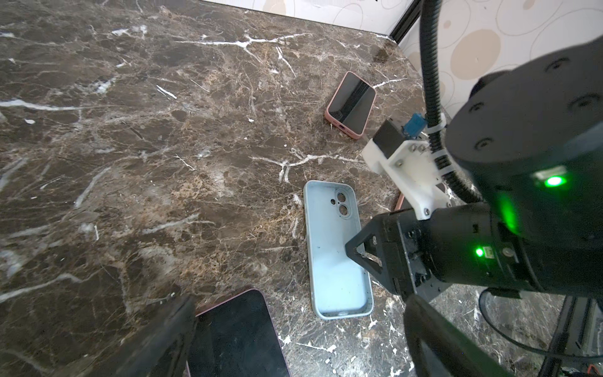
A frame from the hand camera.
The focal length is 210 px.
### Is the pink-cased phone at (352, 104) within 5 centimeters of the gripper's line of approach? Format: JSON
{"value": false}

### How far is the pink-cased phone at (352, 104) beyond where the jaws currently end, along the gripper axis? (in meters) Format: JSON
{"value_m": 0.342}

